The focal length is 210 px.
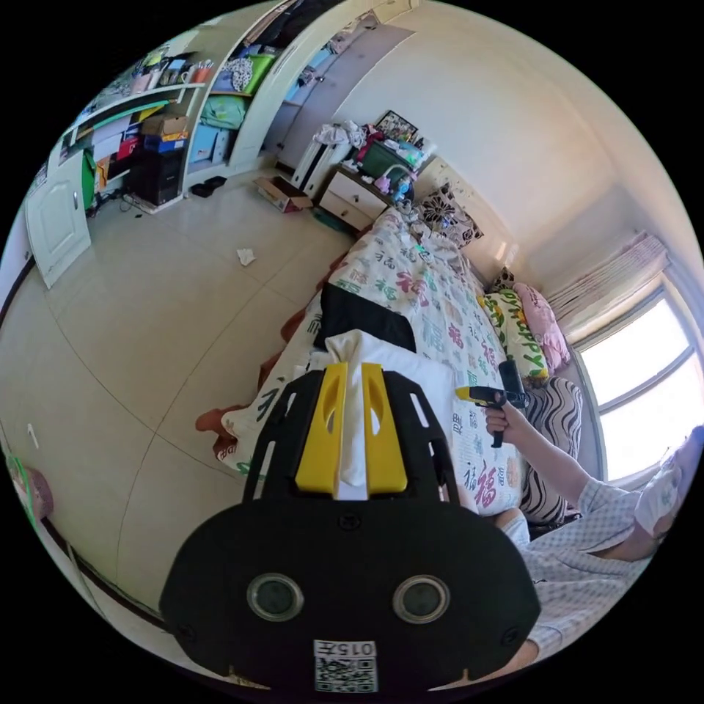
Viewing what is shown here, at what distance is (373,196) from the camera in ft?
5.809

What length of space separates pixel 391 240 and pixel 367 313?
888mm

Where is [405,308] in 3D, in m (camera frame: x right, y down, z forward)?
(0.213, -0.220, 0.866)

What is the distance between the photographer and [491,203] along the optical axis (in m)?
1.767

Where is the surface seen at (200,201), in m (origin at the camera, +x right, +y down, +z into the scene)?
(-1.482, -1.500, 1.259)

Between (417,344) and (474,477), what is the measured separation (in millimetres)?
627

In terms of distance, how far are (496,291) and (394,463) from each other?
9.394 ft

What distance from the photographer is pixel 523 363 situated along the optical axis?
1.511m

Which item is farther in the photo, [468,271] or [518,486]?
[468,271]

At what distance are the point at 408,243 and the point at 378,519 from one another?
1678 mm

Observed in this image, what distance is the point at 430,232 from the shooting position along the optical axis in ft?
5.682

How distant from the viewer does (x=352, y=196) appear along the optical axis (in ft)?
5.973

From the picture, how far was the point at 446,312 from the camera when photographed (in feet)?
3.742

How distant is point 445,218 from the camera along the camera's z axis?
177.6 cm

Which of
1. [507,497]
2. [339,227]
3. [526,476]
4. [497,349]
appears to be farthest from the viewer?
[339,227]

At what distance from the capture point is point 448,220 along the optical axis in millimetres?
1782

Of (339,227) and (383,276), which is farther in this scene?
(339,227)

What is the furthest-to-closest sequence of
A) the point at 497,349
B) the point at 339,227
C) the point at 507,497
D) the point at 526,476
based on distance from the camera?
the point at 339,227 > the point at 497,349 > the point at 526,476 > the point at 507,497

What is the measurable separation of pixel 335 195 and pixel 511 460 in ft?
9.178

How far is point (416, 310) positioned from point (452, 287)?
0.767 m

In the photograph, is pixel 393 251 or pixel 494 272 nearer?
pixel 393 251

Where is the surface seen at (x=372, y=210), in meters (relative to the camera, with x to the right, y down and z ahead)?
(0.182, -1.609, 1.901)

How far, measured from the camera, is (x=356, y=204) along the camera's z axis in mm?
1882
